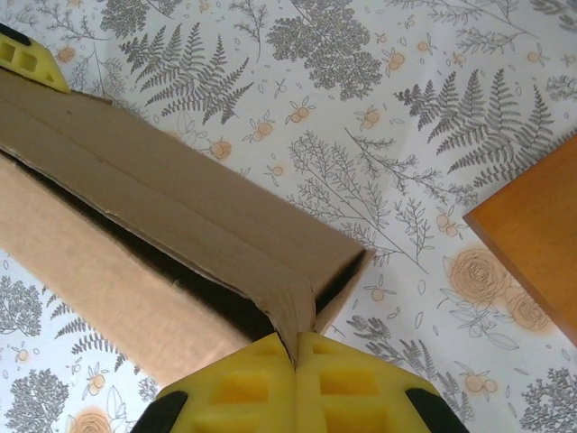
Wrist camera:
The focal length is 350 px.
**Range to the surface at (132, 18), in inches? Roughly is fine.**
15 inches or so.

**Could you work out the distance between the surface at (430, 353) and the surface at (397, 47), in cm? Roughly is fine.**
About 26 centimetres, straight-line.

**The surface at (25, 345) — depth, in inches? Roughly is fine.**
It's roughly 12 inches from the lens.

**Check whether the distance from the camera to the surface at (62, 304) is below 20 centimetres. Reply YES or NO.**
NO.

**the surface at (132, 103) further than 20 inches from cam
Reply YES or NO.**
NO.

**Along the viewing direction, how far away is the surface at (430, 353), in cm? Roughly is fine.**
Around 26 centimetres.

